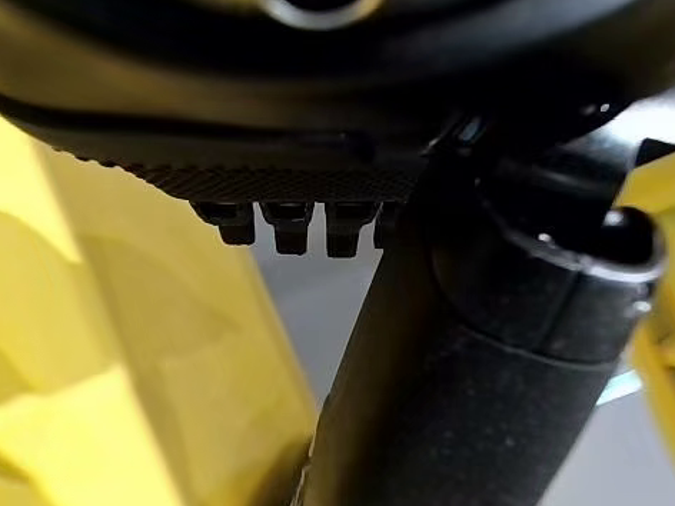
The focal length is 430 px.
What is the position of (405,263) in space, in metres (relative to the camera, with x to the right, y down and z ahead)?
(0.011, 0.002, 0.069)

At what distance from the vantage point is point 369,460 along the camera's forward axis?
0.248ft

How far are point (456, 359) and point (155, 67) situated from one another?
0.059m

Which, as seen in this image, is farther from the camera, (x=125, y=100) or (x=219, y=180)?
(x=219, y=180)

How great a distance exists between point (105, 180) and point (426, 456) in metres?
0.241

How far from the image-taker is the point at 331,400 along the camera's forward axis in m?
0.087

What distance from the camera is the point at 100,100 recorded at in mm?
60

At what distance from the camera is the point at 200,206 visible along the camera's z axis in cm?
11.1

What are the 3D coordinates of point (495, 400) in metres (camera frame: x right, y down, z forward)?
(0.025, 0.023, 0.068)

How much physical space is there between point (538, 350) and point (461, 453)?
0.022m

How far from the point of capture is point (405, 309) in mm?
70

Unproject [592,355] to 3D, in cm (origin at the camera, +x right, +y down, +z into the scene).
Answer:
(3.8, 1.5, 6.5)

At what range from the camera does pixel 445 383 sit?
6.9cm

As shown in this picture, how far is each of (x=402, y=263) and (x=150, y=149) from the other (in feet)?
0.144

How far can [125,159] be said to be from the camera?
71 mm

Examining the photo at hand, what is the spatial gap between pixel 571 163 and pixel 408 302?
0.030 meters

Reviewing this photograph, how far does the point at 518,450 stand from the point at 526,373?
0.048 ft

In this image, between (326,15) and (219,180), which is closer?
(326,15)

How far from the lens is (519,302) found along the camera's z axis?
62 mm

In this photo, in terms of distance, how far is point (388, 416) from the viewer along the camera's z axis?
73 millimetres

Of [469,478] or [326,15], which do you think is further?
[469,478]
